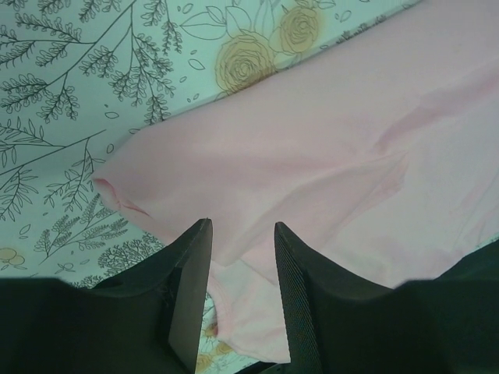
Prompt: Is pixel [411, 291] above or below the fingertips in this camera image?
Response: below

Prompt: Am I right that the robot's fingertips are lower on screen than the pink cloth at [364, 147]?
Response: yes

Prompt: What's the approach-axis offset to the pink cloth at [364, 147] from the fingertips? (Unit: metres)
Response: 0.107 metres

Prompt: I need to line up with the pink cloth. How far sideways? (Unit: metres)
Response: 0.101 metres to the right

